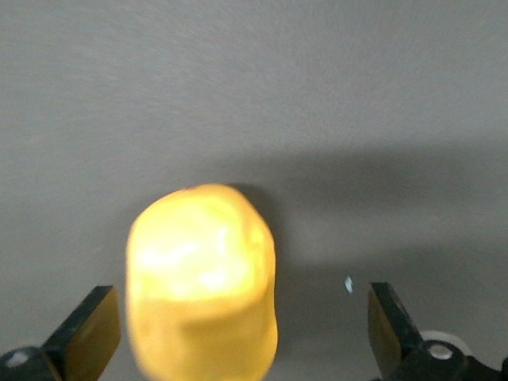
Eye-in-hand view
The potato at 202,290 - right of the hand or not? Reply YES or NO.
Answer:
NO
